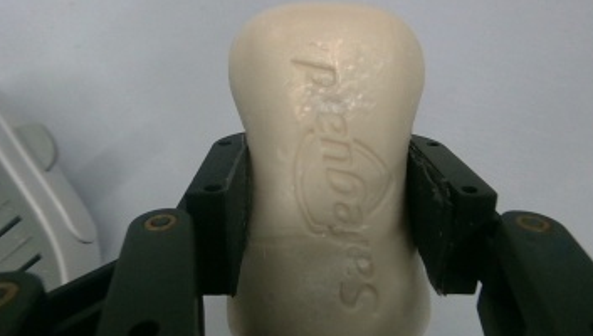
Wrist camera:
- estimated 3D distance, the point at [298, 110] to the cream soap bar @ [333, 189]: 1.8 cm.
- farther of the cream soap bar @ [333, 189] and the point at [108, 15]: The point at [108, 15].
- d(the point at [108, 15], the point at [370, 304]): 18.6 cm.
